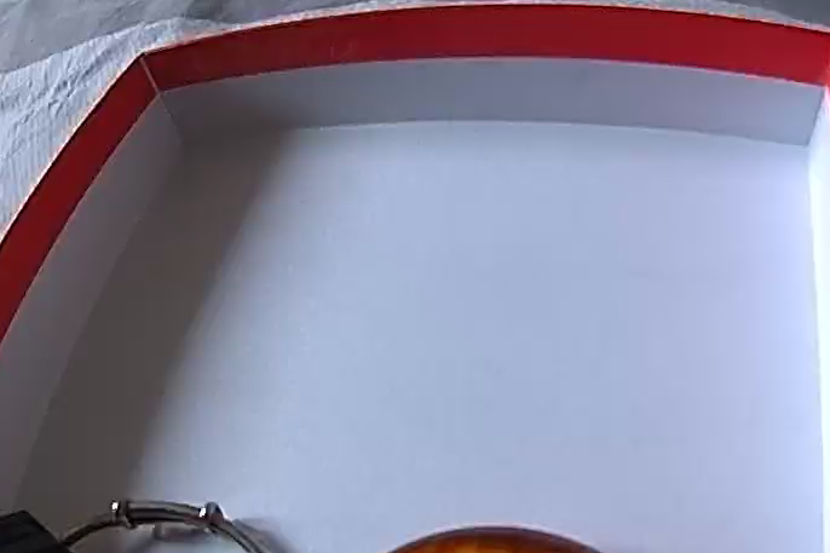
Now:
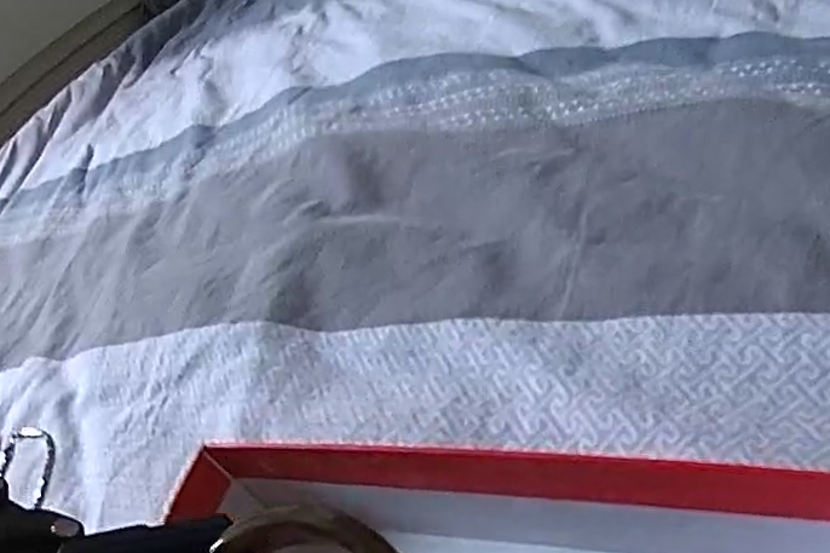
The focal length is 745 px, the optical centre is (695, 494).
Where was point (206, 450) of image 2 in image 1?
[145, 55]
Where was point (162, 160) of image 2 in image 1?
out of view
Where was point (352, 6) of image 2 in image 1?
out of view
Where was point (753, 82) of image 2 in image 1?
out of view
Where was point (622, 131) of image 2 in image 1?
out of view
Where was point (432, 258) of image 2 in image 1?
out of view
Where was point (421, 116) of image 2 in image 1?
out of view
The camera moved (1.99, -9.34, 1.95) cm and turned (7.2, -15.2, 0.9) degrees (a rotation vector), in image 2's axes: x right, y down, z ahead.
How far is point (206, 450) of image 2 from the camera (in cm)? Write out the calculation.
Same point in image 1: (145, 55)
Lens distortion: too large to triangulate
Estimated depth: about 17.7 cm
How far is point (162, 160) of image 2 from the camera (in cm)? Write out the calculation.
Same point in image 1: out of view, so can't triangulate
Estimated depth: about 42.8 cm
